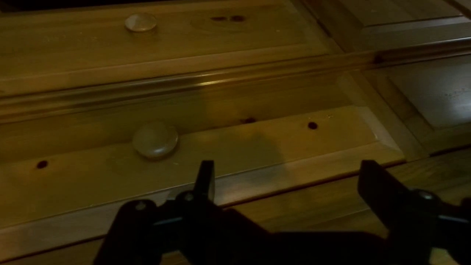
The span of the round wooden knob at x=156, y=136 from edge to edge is 4.5 cm.
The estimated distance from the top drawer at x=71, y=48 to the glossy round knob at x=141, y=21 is 10.5 cm.
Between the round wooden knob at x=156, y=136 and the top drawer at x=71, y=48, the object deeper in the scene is the top drawer.
